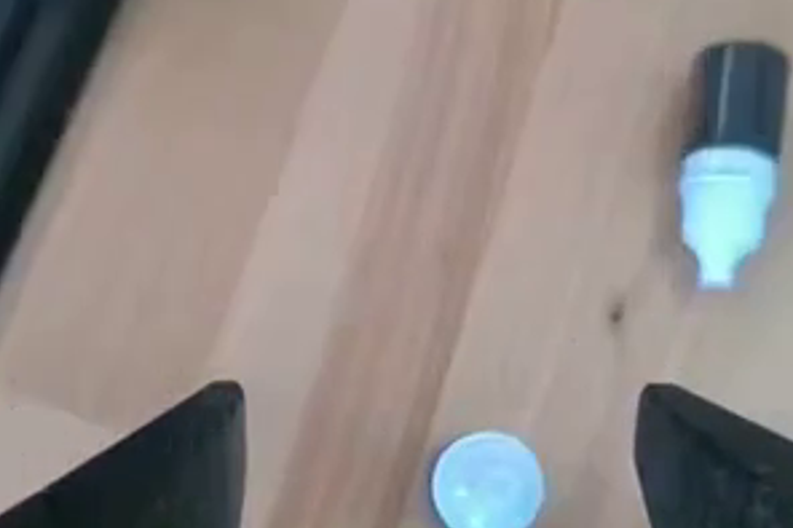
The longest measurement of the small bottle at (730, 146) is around five centimetres.
